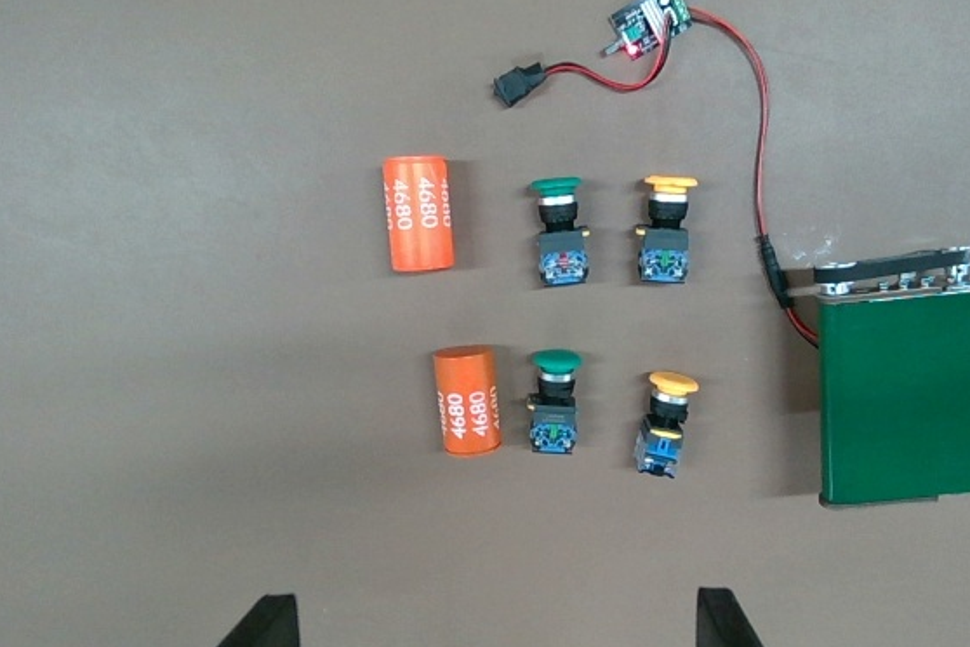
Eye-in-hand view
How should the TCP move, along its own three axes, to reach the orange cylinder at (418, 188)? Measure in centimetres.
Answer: The TCP reaches the orange cylinder at (418, 188) after a tool-frame translation of 7.9 centimetres left, 14.9 centimetres up and 32.5 centimetres forward.
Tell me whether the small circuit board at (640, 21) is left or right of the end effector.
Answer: To grasp the small circuit board at (640, 21), the jaws have to slide right.
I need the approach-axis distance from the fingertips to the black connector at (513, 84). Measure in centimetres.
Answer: The gripper's remaining advance to be level with the black connector at (513, 84) is 34.6 centimetres.
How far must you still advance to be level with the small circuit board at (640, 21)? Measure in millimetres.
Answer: The axial distance from the jaws to the small circuit board at (640, 21) is 343 millimetres.
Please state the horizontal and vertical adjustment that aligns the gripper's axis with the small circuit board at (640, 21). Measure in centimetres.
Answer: Aligning the claw with the small circuit board at (640, 21) in the gripper frame takes 7.9 centimetres right and 27.1 centimetres up.
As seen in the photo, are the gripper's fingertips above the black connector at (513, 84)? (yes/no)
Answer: No.
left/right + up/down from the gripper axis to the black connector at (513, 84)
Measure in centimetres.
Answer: The sideways and vertical offset from the gripper's axis to the black connector at (513, 84) is 1.3 centimetres left and 22.7 centimetres up.
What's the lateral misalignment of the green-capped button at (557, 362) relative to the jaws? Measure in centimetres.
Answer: I need to move sideways to line up with the green-capped button at (557, 362), and the move is 1.9 centimetres right.
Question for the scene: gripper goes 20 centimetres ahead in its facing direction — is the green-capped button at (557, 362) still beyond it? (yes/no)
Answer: Yes.
